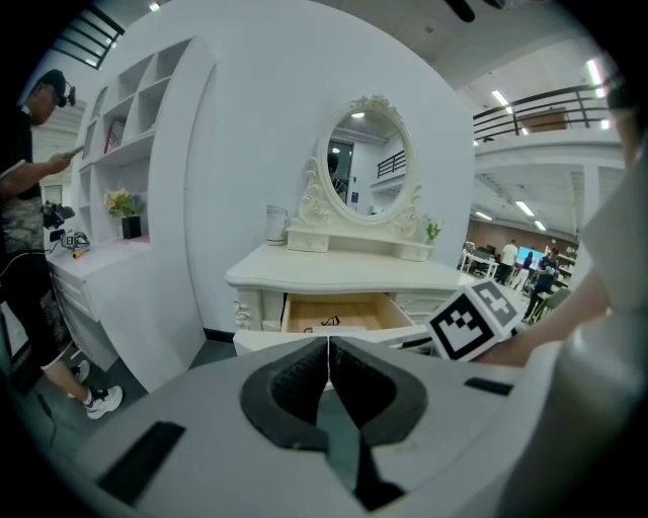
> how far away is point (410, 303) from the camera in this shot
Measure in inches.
Around 18.2 in.
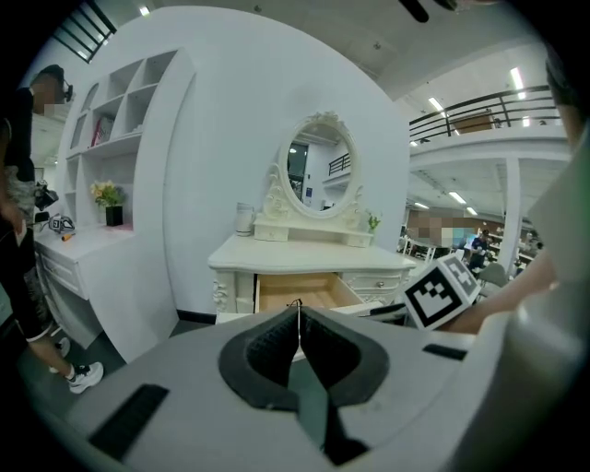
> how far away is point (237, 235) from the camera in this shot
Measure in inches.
Around 29.0 in.
